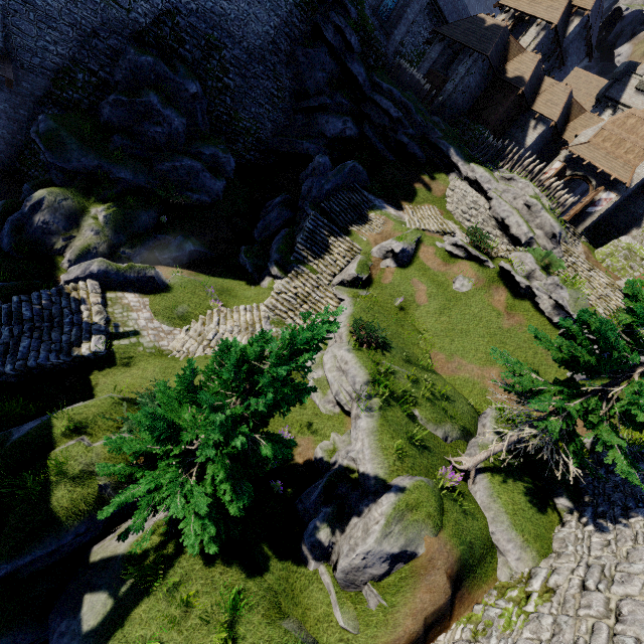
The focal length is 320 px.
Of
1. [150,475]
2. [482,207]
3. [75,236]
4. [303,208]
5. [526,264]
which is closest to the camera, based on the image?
[150,475]

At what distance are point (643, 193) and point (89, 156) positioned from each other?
41.0 metres

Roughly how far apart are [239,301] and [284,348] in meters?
12.9

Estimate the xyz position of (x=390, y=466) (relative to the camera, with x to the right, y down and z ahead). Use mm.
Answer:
(1950, 4085, 9109)

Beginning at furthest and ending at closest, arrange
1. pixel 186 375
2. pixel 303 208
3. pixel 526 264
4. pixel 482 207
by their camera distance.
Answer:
1. pixel 482 207
2. pixel 303 208
3. pixel 526 264
4. pixel 186 375

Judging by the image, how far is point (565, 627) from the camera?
6.41m

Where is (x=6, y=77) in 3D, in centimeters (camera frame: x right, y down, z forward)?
(-1484, -1148, 1515)

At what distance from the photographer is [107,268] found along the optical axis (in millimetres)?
14289

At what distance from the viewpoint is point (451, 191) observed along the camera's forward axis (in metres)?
26.9

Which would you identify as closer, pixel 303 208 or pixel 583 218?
pixel 303 208

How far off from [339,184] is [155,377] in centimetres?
1871

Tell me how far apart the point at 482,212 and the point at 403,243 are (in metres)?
10.3

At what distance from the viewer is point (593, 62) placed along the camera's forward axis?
217ft

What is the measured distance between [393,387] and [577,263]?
21466 millimetres

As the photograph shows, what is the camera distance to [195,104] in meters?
20.6

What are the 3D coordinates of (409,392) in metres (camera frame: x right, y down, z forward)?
(3.30, 2.69, 12.20)

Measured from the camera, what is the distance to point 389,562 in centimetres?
783

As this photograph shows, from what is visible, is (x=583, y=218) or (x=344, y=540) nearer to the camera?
(x=344, y=540)

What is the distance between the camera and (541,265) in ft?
61.5

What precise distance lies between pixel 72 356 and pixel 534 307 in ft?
74.8

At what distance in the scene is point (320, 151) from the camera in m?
25.7

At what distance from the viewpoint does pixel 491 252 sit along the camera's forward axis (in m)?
21.2

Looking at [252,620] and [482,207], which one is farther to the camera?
[482,207]
